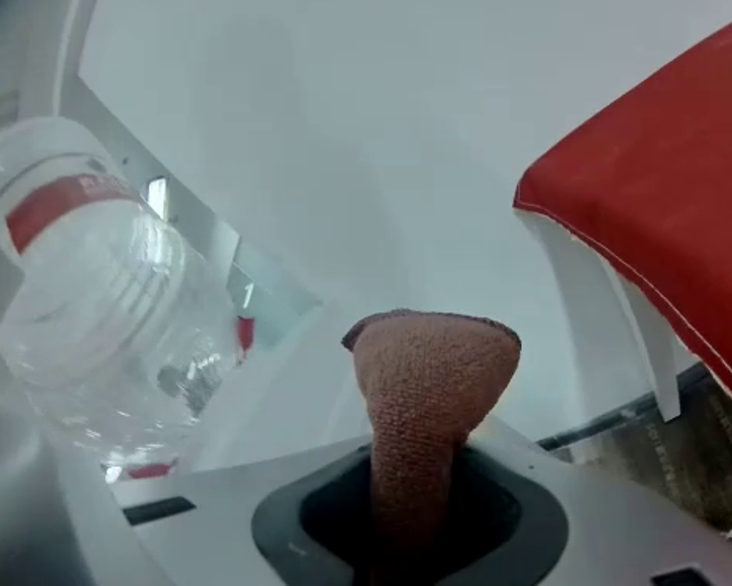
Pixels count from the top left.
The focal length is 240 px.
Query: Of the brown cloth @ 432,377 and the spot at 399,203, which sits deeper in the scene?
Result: spot at 399,203
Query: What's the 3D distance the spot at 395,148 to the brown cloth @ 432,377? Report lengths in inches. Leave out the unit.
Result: 13.3
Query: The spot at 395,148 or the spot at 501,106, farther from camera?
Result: spot at 395,148
